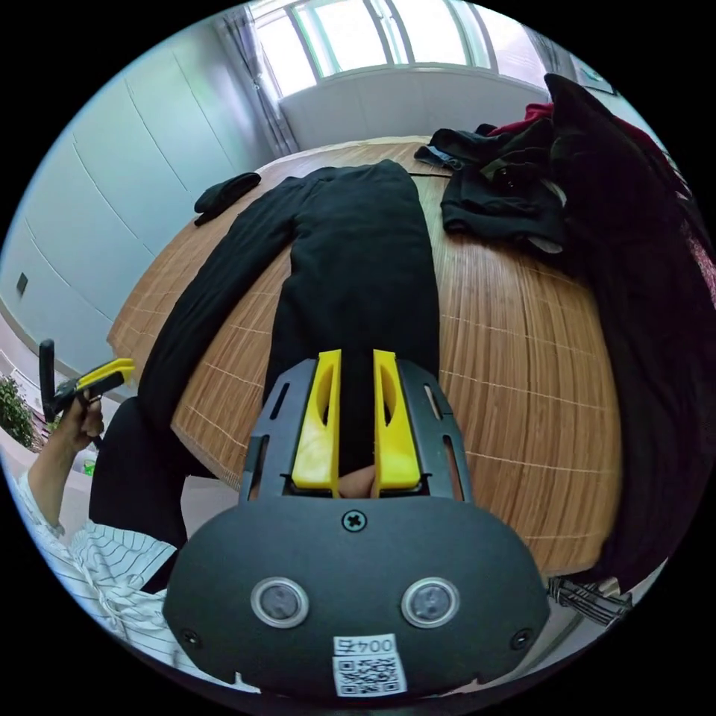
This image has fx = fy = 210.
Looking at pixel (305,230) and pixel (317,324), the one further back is pixel (305,230).
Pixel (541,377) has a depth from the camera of 181 millimetres.
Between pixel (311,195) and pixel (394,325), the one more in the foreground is pixel (394,325).
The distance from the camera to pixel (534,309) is 217 millimetres.
